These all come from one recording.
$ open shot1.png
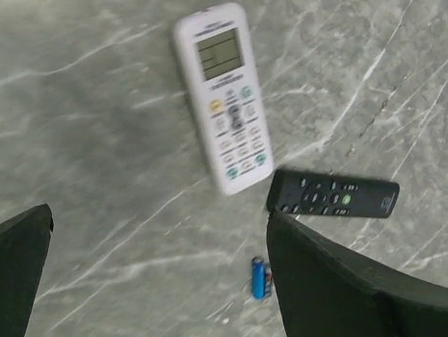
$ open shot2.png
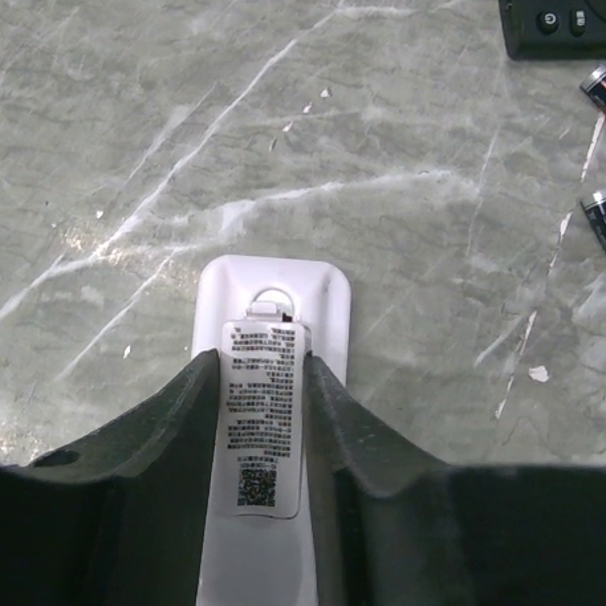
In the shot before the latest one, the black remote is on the right.
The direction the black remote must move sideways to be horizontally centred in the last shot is left.
